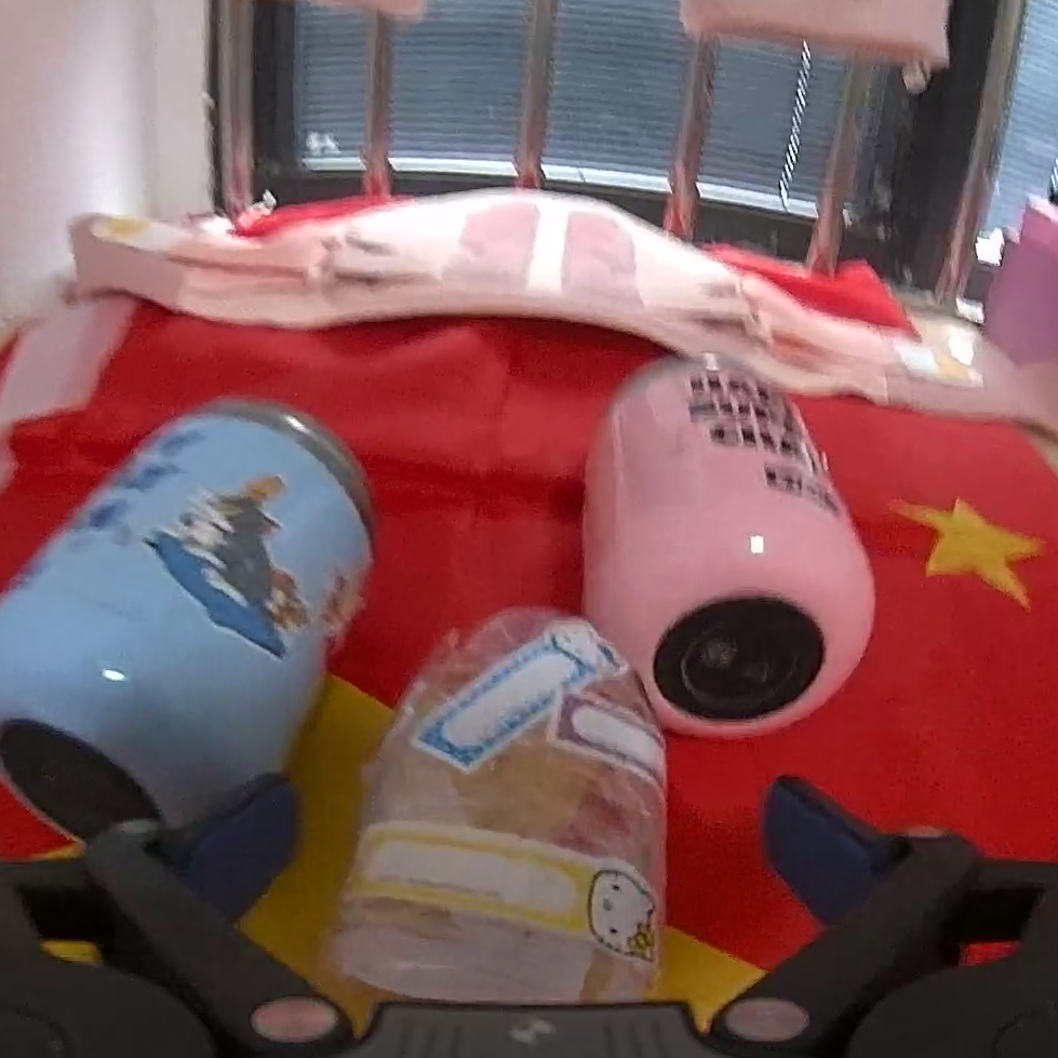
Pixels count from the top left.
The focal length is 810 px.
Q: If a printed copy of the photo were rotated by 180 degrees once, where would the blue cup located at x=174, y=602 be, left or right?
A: right
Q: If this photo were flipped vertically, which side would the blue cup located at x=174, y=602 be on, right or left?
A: left
